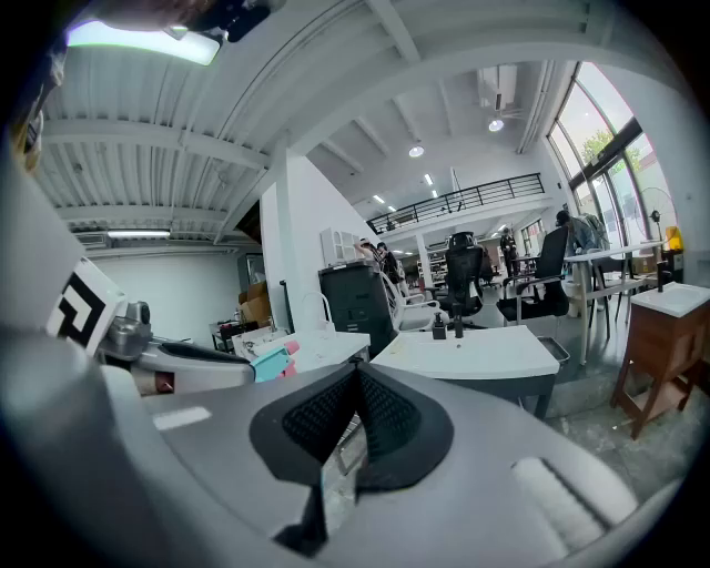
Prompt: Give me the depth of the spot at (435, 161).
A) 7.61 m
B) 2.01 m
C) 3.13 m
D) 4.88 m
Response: D) 4.88 m

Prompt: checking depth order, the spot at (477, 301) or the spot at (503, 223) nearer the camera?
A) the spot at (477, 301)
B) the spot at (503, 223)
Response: A) the spot at (477, 301)

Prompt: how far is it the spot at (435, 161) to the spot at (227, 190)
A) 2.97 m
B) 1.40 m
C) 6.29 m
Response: C) 6.29 m

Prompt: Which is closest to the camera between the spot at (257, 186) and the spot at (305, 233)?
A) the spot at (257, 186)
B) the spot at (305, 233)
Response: B) the spot at (305, 233)

